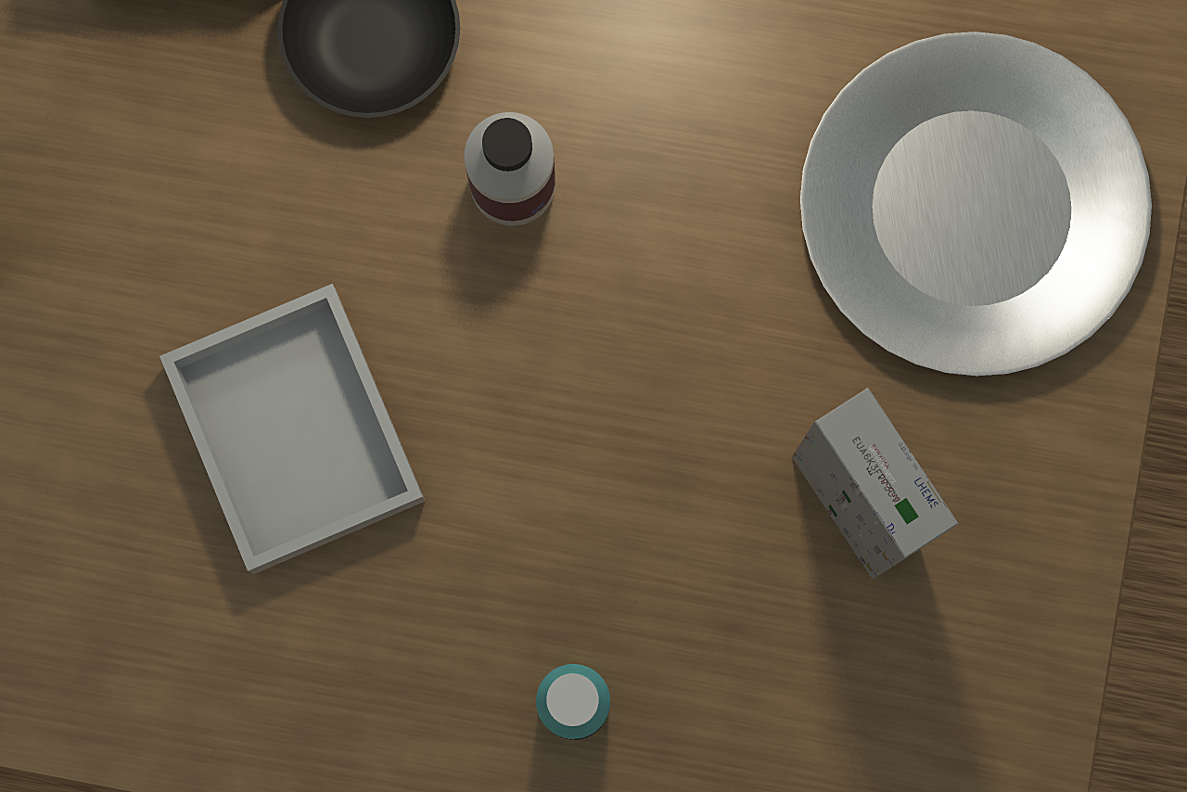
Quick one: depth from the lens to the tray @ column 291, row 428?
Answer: approx. 1.61 m
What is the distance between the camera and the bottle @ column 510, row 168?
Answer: approx. 1.52 m
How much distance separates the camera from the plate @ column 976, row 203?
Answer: approx. 1.63 m
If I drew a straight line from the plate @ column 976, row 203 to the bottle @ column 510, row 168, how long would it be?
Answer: approx. 0.31 m
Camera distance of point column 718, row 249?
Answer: approx. 1.63 m
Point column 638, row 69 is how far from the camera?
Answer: approx. 1.64 m
